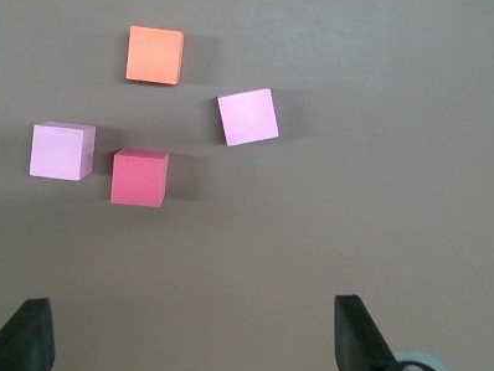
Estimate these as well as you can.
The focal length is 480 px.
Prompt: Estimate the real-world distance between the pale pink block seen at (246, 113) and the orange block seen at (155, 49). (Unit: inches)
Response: 5

